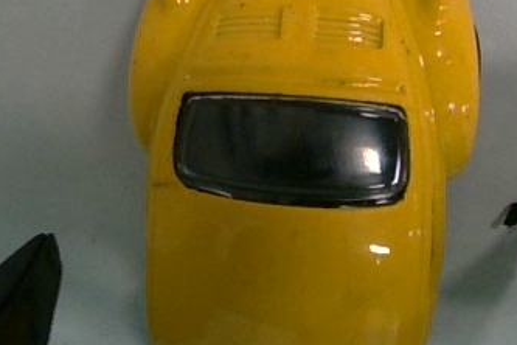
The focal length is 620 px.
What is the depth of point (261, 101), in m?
0.071
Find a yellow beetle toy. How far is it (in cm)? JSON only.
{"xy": [298, 148], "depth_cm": 6.9}
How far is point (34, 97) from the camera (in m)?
0.108
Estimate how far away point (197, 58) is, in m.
0.075
